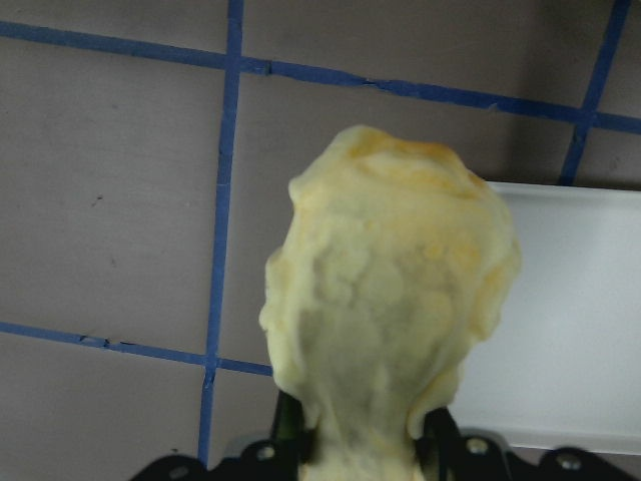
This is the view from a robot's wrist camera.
dist the bread at (390, 302) to the spot at pixel (135, 190) ... 274 mm.
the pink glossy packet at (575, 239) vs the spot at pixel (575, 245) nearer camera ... No pink glossy packet in view.
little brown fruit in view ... Nope.
